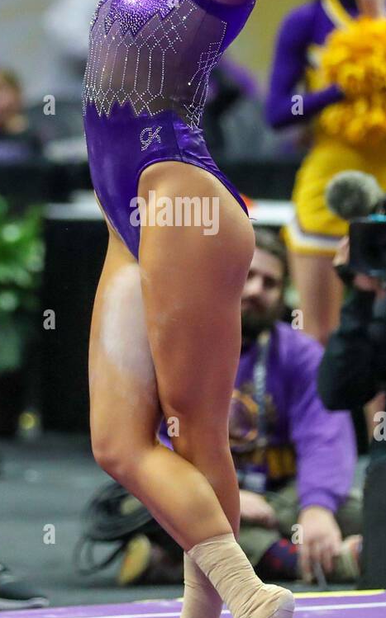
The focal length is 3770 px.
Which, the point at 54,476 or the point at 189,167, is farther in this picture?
the point at 54,476

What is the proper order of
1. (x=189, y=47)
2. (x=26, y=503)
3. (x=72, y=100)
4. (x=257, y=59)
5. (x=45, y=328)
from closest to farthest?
1. (x=189, y=47)
2. (x=26, y=503)
3. (x=45, y=328)
4. (x=72, y=100)
5. (x=257, y=59)

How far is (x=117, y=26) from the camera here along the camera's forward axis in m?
6.04

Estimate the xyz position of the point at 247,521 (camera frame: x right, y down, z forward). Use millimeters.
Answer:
(141, 553, 9776)

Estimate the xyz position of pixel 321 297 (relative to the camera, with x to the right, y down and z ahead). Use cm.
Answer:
(40, -4, 1163)

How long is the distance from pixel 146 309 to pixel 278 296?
4.22 m

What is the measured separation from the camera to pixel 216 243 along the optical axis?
232 inches

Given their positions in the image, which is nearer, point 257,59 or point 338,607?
point 338,607

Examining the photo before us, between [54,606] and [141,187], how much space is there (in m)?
2.97

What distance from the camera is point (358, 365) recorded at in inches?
337

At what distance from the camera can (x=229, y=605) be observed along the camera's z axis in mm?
5836

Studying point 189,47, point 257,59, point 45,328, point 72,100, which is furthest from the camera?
point 257,59

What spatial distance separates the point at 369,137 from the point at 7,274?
14.8ft

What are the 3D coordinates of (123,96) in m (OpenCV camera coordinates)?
(-0.11, -0.34, 6.01)

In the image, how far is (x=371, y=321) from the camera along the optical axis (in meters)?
8.66

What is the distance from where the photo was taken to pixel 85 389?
15028 millimetres

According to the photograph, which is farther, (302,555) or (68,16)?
(68,16)

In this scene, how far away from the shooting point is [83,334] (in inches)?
593

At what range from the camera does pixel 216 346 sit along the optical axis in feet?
19.5

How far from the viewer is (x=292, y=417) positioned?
9976 mm

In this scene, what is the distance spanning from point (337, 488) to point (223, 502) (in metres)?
3.74

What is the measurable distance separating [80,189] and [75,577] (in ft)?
21.5

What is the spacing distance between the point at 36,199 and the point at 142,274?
11139mm
